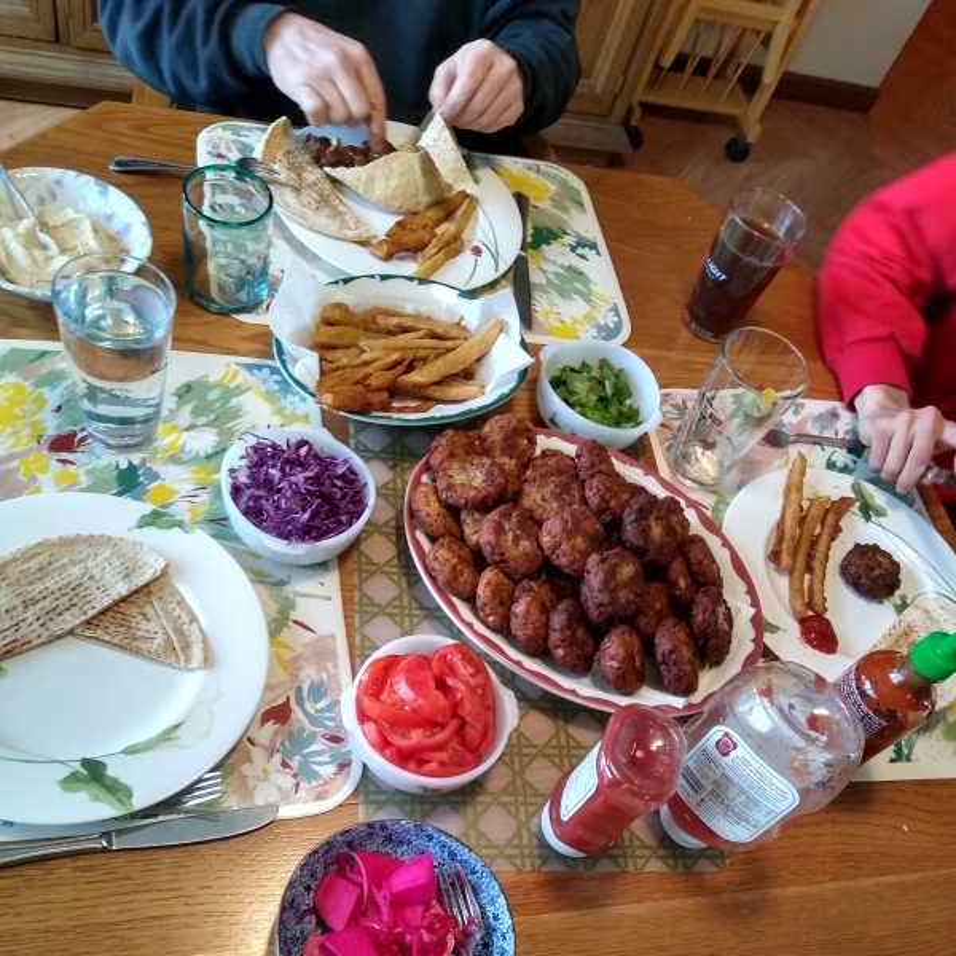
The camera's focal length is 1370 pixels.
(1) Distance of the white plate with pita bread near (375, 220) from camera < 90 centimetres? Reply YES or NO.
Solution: NO
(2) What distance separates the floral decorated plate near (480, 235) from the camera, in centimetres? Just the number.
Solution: 139.0
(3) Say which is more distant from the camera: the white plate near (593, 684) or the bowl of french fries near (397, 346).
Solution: bowl of french fries
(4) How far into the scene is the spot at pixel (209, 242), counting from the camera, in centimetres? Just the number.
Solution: 120.6
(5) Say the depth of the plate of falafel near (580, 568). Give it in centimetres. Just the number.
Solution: 108.0
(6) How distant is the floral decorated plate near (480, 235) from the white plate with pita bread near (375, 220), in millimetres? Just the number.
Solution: 108
